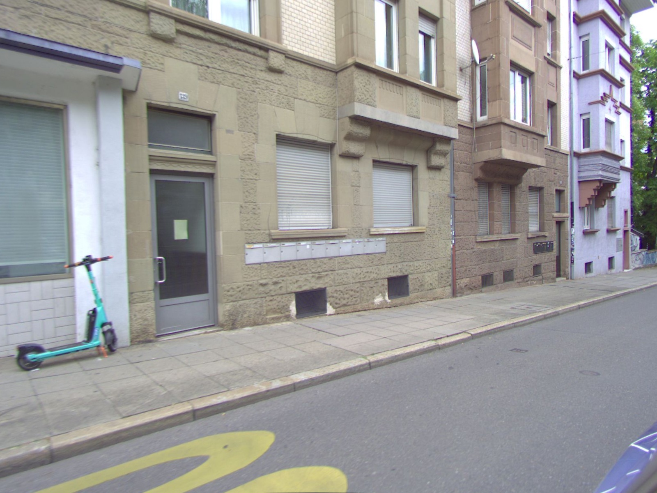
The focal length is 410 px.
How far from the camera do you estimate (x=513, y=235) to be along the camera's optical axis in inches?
536

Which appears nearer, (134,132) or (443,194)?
(134,132)

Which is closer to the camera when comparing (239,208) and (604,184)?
(239,208)

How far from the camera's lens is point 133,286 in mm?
5709

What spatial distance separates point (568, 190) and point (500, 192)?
595cm

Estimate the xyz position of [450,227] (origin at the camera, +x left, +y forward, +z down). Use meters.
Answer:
(-3.31, 11.18, -0.49)

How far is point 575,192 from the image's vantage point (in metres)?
17.3

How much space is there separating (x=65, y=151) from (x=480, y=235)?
34.5 ft

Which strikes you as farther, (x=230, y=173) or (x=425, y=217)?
(x=425, y=217)

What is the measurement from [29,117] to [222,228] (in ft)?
9.50

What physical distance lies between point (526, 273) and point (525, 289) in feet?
5.24

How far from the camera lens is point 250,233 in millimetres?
6965

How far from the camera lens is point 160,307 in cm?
616

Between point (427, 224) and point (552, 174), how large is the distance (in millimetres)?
8370

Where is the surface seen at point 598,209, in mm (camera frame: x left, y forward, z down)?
(-12721, 19619, -1695)

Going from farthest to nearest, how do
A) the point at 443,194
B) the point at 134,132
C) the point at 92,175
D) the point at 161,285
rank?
the point at 443,194 > the point at 161,285 > the point at 134,132 > the point at 92,175

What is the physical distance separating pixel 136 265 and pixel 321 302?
377cm

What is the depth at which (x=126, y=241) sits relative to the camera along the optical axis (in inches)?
219

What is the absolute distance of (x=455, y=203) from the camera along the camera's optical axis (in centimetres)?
1132

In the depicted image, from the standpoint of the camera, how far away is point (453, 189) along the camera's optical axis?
37.0 ft

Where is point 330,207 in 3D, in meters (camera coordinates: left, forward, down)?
(-0.04, 8.51, -0.79)

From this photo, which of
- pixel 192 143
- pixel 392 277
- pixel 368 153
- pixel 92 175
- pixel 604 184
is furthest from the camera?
pixel 604 184

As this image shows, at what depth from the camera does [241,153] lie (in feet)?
22.5
